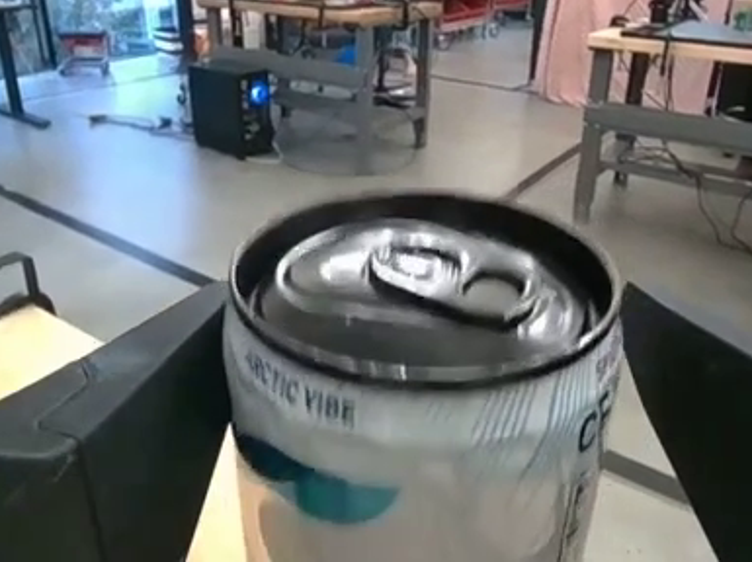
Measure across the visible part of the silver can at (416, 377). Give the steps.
Real size ≈ 5.0 cm
Edge pixels: (229, 377), (616, 377)
Size in pixels = 616 − 229 = 387 px
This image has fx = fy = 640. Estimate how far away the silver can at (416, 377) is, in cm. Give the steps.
Depth = focal length × real size ÷ size in pixels = 640 × 5.0 ÷ 387 = 8.3 cm
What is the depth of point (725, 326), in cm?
8.6
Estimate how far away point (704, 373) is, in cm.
8.5
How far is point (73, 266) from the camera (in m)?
2.40
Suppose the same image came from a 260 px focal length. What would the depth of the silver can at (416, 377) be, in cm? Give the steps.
Depth = focal length × real size ÷ size in pixels = 260 × 5.0 ÷ 387 = 3.4 cm
